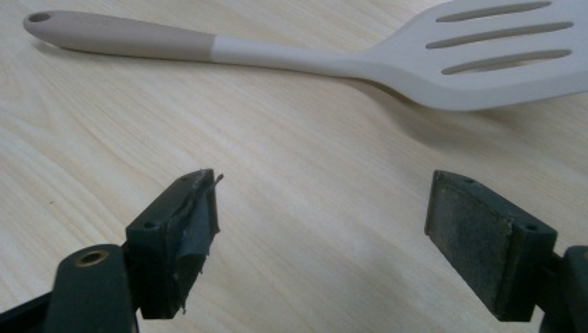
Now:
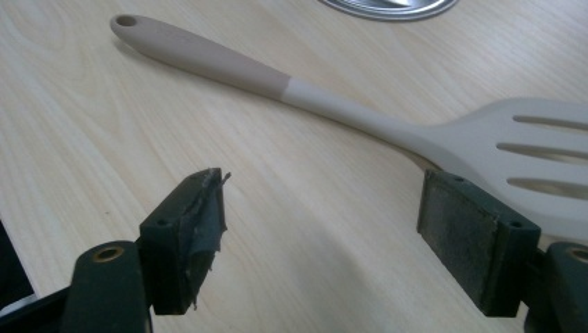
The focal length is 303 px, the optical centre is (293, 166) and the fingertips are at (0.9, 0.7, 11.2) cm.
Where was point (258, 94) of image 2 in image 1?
[188, 61]
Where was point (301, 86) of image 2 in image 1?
[227, 42]
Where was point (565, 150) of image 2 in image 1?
[498, 31]
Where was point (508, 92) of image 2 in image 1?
[425, 4]
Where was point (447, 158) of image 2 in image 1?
[385, 73]
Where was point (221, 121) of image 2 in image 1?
[156, 93]
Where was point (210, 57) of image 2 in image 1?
[130, 34]
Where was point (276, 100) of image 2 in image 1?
[208, 62]
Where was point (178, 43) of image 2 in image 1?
[95, 28]
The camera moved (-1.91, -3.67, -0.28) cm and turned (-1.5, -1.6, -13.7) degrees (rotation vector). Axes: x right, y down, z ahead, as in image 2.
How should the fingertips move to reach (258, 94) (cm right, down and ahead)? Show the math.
In image 1: (188, 61)
Lens distortion: small
With the camera's turn undone = (188, 61) rotated by (1.5, 1.6, 13.7) degrees = (225, 32)
Shift in y = 32 - 94 = -62 px
Pixels from centre = 32 - 166 = -134 px
Depth = (focal length · move down - pixels from centre · move ahead) / shift = (303 · (-3.67) - (-134) · (-0.28)) / (-62) = (-1112.01 - 37.52) / (-62) = -1149.53 / (-62) = 18.5 cm
Right of the camera = (x - centre x) · depth / focal length = (258 - 293) · 18.5 / 303 = -2.1 cm
Down from the camera = (y - centre y) · depth / focal length = (94 - 166) · 18.5 / 303 = -4.4 cm
From the fingertips = (right, down, depth) - fingertips = (-2.1, -4.4, 18.5) - (0.9, 0.7, 11.2) = (-3.0, -5.1, 7.3) cm
If I closed now, would that point be between the fingertips? no
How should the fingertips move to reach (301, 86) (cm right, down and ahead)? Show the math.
In image 1: (227, 42)
Lens distortion: small
With the camera's turn undone = (227, 42) rotated by (1.5, 1.6, 13.7) degrees = (267, 22)
Shift in y = 22 - 86 = -64 px
Pixels from centre = 22 - 166 = -144 px
Depth = (focal length · move down - pixels from centre · move ahead) / shift = (303 · (-3.67) - (-144) · (-0.28)) / (-64) = (-1112.01 - 40.32) / (-64) = -1152.33 / (-64) = 18.0 cm
Right of the camera = (x - centre x) · depth / focal length = (301 - 293) · 18.0 / 303 = 0.5 cm
Down from the camera = (y - centre y) · depth / focal length = (86 - 166) · 18.0 / 303 = -4.8 cm
From the fingertips = (right, down, depth) - fingertips = (0.5, -4.8, 18.0) - (0.9, 0.7, 11.2) = (-0.4, -5.5, 6.8) cm
If I closed now, would that point be between the fingertips? no
